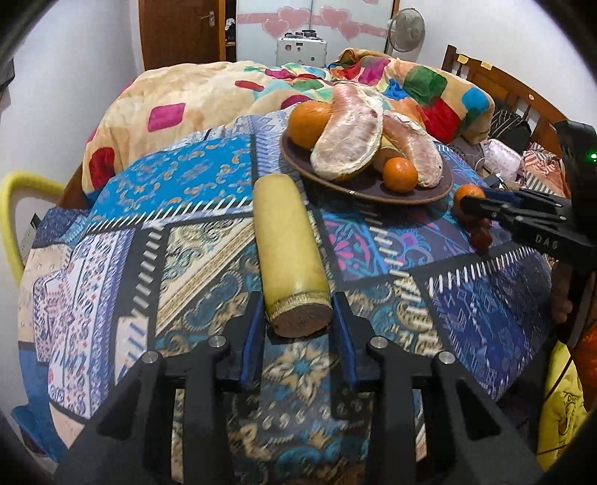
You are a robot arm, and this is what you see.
[request] What's the camera depth reading for pixel (x=241, y=180)? [millimetres] A rough figure will do. Use a full sentence.
[reply] From the viewpoint of this photo, pixel (x=241, y=180) is 213 millimetres away.
[request] Tell me how far into the scene pixel (x=334, y=247) sits, measured from the camera. [millimetres] A rough figure will do. Use a full sentence.
[reply] In camera coordinates, pixel (x=334, y=247) has a depth of 165 millimetres.
[request] How much distance separates the camera from pixel (x=250, y=227)? [millimetres] A rough figure will do. Use a full sentence.
[reply] Pixel (x=250, y=227) has a depth from the camera of 172 millimetres.
[request] distance from camera to pixel (x=208, y=100)? [millimetres] A rough figure will do. Use a full sentence.
[reply] The scene depth at pixel (x=208, y=100) is 421 millimetres.
[request] Taking depth into account, what's the distance between pixel (x=241, y=180) and pixel (x=250, y=227)? [millimetres] A rough figure will do. Use a full sentence.
[reply] The 3D distance between pixel (x=241, y=180) and pixel (x=250, y=227) comes to 66 millimetres.
